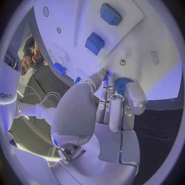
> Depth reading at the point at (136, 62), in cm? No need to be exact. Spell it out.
Six centimetres.
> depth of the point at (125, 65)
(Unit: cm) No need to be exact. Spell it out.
Eight centimetres.
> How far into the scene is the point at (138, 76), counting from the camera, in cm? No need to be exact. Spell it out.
Seven centimetres.
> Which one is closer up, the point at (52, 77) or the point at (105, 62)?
The point at (105, 62).
